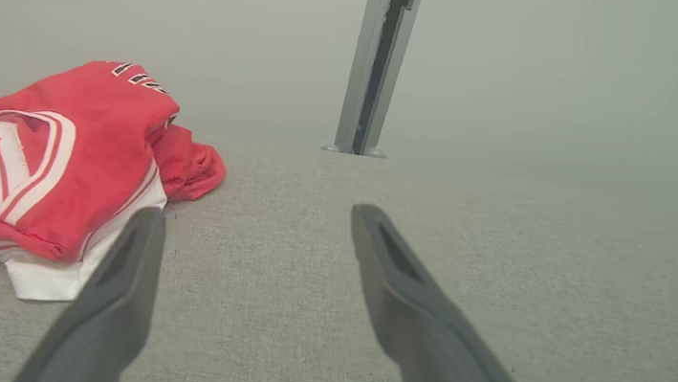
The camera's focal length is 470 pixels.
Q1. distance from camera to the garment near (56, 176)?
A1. Its depth is about 27.3 centimeters.

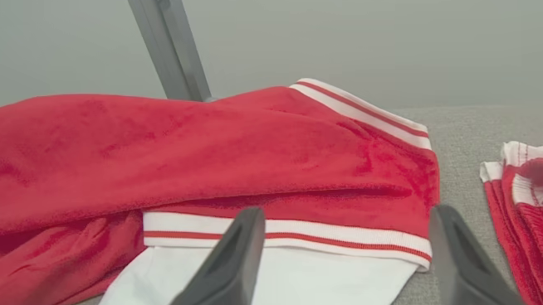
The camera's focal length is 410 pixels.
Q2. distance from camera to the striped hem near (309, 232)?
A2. Its depth is about 22.9 centimeters.

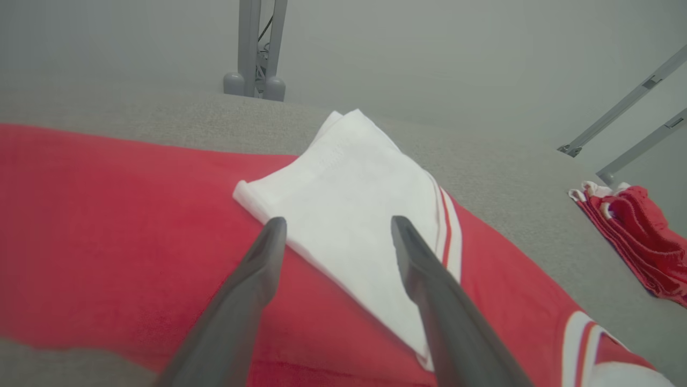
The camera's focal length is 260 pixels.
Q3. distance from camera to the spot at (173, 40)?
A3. Its depth is about 43.6 centimeters.

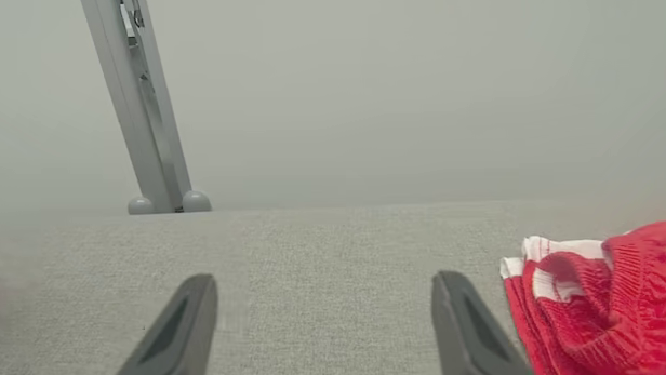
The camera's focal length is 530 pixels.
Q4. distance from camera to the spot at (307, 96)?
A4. Its depth is about 68.5 centimeters.

